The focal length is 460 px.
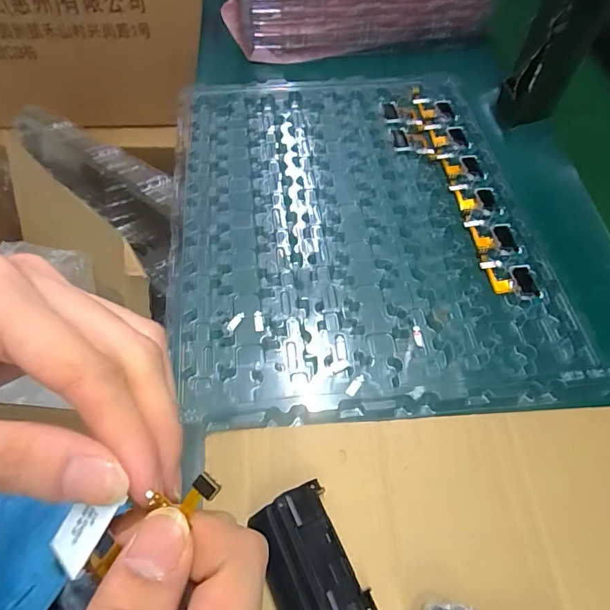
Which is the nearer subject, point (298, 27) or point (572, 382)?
point (572, 382)

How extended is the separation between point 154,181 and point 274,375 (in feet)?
1.151

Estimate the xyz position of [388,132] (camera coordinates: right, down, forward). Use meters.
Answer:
(0.086, -0.176, 0.470)

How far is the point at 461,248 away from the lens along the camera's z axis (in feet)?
1.259

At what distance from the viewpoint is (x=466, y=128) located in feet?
1.538

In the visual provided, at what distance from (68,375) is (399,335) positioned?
24.3 centimetres

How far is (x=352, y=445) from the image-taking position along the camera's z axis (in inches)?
11.32

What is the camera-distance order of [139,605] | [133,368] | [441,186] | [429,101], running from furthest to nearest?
[429,101]
[441,186]
[133,368]
[139,605]

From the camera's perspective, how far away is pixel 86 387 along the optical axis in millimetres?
139

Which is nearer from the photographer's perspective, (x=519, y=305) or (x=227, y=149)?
(x=519, y=305)

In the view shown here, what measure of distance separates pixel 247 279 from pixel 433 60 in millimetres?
378

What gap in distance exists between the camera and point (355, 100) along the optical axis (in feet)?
1.625

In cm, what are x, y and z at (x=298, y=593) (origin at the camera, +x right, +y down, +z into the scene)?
(-0.3, 14.6, 22.8)

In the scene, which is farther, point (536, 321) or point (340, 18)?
point (340, 18)

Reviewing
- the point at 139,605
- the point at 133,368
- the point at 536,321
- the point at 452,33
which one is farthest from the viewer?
the point at 452,33

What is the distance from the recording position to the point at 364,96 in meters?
0.496

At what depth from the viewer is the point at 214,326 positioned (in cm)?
33.6

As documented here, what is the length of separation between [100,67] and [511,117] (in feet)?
1.912

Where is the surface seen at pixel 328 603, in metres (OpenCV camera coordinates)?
(0.012, 0.148, 0.224)

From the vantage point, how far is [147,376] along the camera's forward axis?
0.519 feet

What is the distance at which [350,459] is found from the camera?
28.3cm

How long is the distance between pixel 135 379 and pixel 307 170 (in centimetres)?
32.6

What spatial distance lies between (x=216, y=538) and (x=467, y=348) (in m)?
0.248
